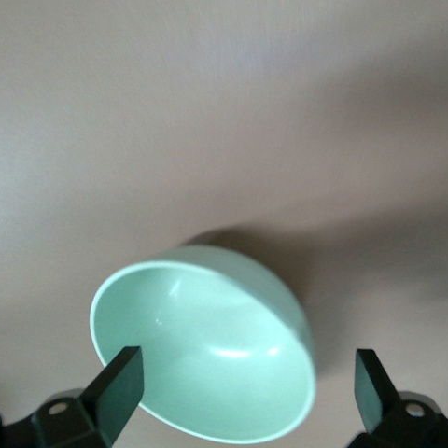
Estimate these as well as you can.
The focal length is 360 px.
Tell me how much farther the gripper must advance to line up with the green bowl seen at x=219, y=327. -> Estimated 75 millimeters.
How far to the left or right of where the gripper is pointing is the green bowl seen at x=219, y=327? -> It comes to 26 millimeters to the left.
